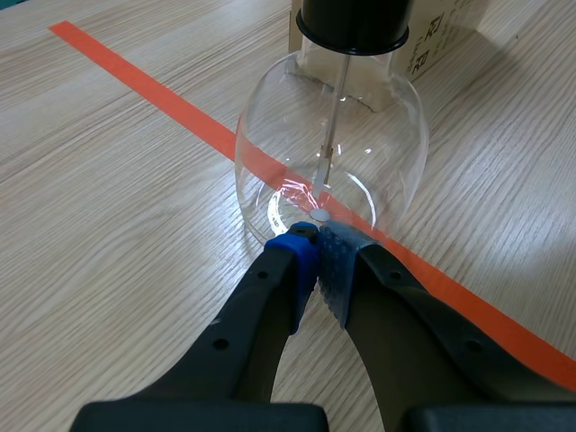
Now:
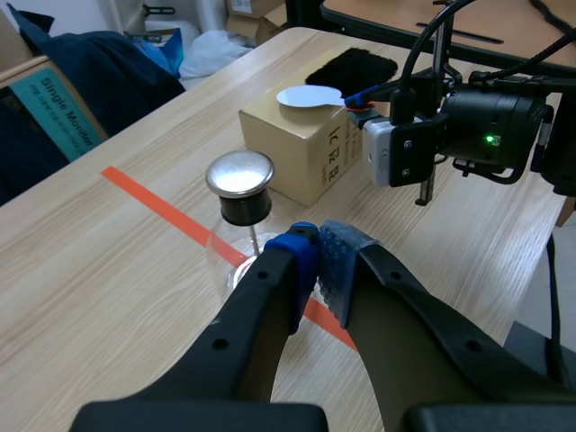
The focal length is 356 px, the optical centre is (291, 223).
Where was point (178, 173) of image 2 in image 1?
[173, 42]
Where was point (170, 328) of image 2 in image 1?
[151, 270]
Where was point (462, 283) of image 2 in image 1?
out of view
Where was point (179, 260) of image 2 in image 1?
[171, 163]
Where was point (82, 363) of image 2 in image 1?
out of view
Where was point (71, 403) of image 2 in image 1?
out of view
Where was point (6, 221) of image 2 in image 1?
out of view
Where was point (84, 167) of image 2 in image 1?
[20, 17]
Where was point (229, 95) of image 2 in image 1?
out of view
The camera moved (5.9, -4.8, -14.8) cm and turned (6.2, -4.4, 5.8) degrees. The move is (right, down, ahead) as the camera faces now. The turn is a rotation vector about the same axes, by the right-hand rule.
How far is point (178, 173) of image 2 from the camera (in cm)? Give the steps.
Same point in image 1: (173, 42)
Lens distortion: small
Corrected for the turn = (173, 42) rotated by (-6.2, 4.4, -5.8) degrees = (193, 102)
Shift in y = 102 - 173 = -71 px
Pixels from centre = 102 - 223 = -121 px
Depth = (focal length · move down - pixels from centre · move ahead) / shift = (356 · (-4.8) - (-121) · (-14.8)) / (-71) = (-1708.8 - 1790.8) / (-71) = -3499.6 / (-71) = 49.3 cm
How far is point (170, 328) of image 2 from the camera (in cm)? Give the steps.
Same point in image 1: (151, 270)
Lens distortion: small
Corrected for the turn = (151, 270) rotated by (-6.2, 4.4, -5.8) degrees = (186, 321)
Shift in x = 186 - 170 = 16 px
Pixels from centre = 186 - 291 = -105 px
Depth = (focal length · move right - pixels from centre · move ahead) / shift = (356 · 5.9 - (-105) · (-14.8)) / 16 = (2100.4 - 1554) / 16 = 546.4 / 16 = 34.1 cm
